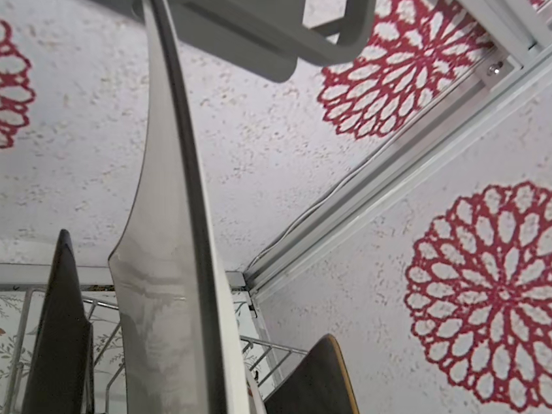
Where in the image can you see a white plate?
(178, 285)

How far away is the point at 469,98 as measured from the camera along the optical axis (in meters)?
0.476

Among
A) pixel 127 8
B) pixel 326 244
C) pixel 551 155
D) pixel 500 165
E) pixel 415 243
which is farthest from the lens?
pixel 326 244

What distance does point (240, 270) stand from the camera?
0.667m

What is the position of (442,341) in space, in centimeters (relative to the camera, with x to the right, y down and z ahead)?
(18.0, 14.1, 49.2)

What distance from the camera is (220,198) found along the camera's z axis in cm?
50.2

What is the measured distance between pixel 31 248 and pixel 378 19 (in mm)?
386

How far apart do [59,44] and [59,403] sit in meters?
0.221

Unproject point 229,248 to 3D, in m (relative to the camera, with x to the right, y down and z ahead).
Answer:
(-0.068, 0.056, 0.605)

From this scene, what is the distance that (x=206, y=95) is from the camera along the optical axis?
0.375 metres

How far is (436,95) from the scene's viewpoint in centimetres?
49.5

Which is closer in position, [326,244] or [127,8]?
[127,8]

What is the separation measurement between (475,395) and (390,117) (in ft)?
0.943

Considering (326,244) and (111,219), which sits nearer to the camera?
(111,219)

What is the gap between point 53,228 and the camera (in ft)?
1.413

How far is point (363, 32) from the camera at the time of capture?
205 millimetres

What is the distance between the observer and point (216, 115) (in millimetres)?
399

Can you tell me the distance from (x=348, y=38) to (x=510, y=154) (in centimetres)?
33.6
